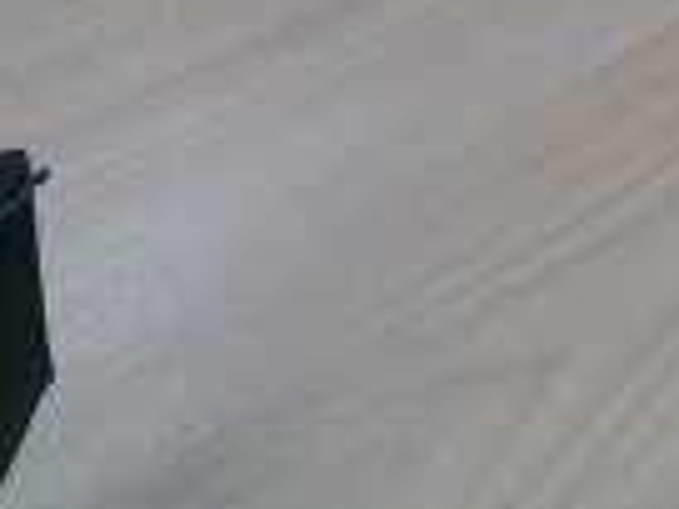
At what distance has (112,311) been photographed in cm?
16.1

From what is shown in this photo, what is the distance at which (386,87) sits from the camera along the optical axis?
19.5 cm

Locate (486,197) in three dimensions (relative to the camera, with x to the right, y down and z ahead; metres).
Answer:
(0.026, -0.010, 0.190)

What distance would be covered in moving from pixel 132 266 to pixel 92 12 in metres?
0.049

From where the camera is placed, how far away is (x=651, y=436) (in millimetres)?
177

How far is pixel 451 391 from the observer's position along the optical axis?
17.1 centimetres

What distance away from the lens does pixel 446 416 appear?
168mm

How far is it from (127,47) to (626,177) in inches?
3.68

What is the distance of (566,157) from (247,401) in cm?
7.8

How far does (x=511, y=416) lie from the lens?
0.562 feet

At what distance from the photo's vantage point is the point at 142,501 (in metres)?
0.150

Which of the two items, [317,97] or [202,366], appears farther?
[317,97]

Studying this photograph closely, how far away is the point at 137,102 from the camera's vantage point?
179 millimetres

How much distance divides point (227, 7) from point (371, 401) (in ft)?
0.251

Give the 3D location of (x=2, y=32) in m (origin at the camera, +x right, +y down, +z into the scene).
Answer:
(-0.056, -0.037, 0.178)

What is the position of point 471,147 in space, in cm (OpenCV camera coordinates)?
(2.4, -1.9, 19.4)

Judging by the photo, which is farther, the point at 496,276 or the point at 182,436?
the point at 496,276

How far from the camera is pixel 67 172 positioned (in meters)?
0.170

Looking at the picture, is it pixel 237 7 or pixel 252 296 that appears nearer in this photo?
pixel 252 296

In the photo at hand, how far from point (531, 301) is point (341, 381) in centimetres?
3.7
